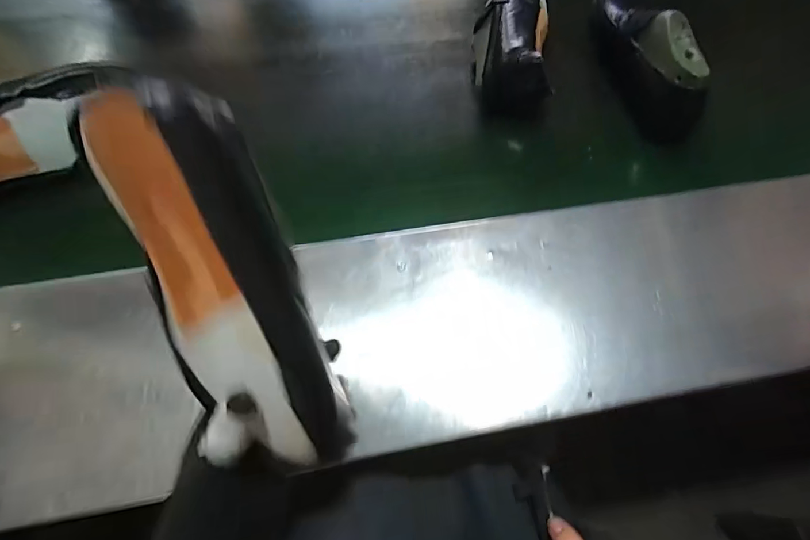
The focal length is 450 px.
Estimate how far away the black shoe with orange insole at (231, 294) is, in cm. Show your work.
Edges: (131, 76), (308, 464)
Physical span ≈ 28.3 cm
Span in pixels = √((308 − 131)² + (464 − 76)²) = 426 px
Depth = focal length × physical span / span in pixels = 450 × 28.3 / 426 = 29.9 cm
